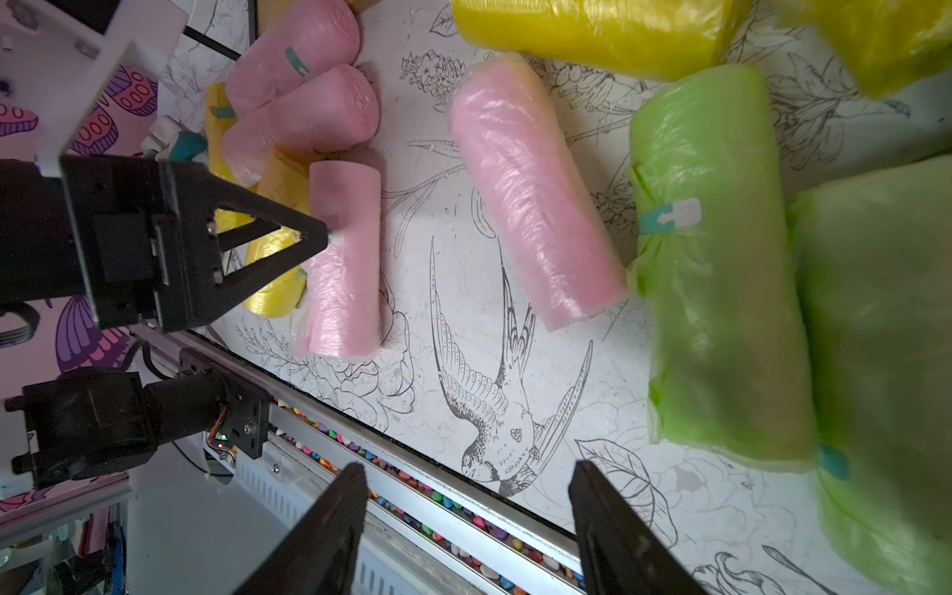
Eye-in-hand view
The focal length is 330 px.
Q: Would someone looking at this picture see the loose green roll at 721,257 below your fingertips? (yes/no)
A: No
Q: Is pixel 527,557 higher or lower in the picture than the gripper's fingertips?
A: Lower
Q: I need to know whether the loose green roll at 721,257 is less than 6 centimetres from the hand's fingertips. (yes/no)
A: No
